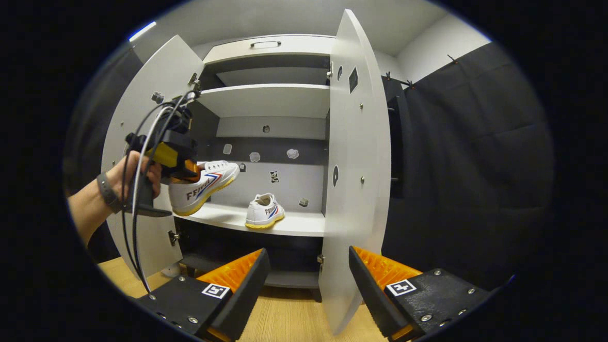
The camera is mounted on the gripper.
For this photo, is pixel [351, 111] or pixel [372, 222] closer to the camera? pixel [372, 222]
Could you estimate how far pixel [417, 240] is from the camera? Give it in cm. 70.5
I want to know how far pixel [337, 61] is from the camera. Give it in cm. 31.3
